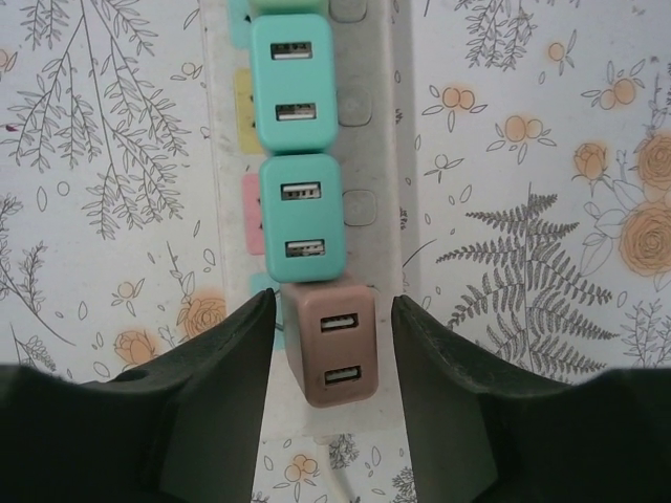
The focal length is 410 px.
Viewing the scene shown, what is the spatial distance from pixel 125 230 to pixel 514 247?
0.20 metres

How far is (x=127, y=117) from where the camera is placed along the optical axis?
193mm

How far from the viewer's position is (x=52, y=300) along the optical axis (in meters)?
0.20

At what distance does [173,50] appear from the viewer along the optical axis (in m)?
0.19

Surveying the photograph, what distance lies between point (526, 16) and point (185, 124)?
0.576 feet

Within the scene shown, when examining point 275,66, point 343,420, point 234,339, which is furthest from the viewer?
point 343,420

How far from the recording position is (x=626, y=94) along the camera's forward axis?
21.1cm

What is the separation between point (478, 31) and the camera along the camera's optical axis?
201 millimetres

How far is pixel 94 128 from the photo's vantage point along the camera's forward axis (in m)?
0.19

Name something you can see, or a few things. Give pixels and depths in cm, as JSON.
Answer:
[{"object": "white power strip", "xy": [390, 157], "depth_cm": 17.4}, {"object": "teal adapter", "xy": [302, 220], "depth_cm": 12.8}, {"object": "brownish-pink USB plug", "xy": [333, 362], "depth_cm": 13.0}]

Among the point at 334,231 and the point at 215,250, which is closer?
the point at 334,231

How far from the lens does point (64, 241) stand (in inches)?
7.73

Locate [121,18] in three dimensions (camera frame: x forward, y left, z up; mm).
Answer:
(188, 99, 106)

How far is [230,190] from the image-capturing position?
0.17 m

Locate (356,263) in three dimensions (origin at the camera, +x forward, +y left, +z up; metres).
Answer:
(0.178, -0.008, -0.006)

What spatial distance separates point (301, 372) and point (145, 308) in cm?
10.9

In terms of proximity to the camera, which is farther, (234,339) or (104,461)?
(234,339)

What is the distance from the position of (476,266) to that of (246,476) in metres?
0.15
